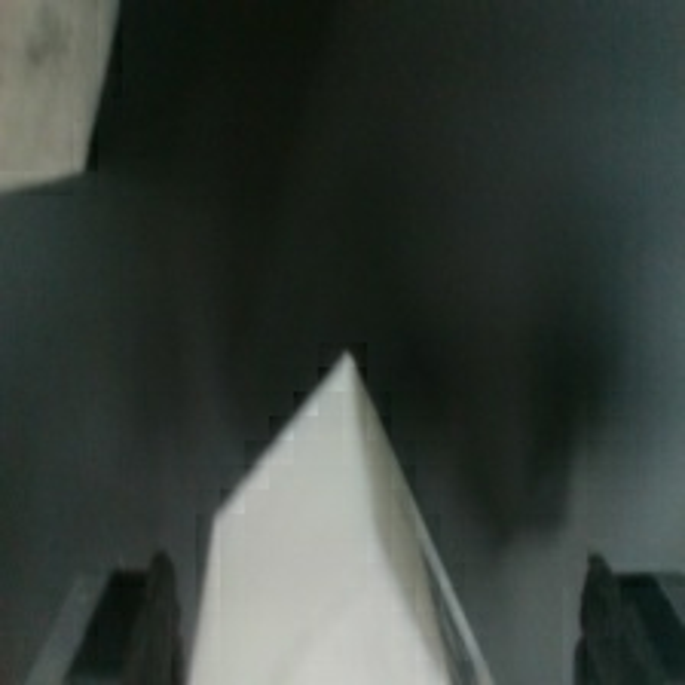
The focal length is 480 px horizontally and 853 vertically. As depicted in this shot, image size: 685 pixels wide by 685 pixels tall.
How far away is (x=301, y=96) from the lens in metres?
0.09

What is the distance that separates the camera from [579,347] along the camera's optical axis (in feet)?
0.30

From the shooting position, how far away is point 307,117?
8.7 centimetres

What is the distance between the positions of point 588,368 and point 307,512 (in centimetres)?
5.8

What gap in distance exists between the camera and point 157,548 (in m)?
0.10

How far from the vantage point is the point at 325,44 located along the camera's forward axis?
85 millimetres

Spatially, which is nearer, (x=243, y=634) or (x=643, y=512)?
(x=243, y=634)

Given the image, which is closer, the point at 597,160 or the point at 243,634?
the point at 243,634

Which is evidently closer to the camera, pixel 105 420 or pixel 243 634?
pixel 243 634

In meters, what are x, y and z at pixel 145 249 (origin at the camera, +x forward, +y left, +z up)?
(0.090, 0.038, 0.009)

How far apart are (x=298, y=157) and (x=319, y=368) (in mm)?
23

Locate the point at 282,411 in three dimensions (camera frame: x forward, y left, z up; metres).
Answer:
(0.094, 0.013, -0.008)

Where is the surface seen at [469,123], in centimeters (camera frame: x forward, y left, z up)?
(8.7, -2.2, 2.2)

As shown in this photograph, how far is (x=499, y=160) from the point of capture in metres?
0.09

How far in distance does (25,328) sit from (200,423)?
34 millimetres

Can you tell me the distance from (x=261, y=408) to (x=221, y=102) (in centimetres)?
3.3

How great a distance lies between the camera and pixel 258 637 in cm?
6.2

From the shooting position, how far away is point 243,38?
3.35 inches

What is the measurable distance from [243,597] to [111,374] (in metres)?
0.04

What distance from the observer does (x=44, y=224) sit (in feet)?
0.29
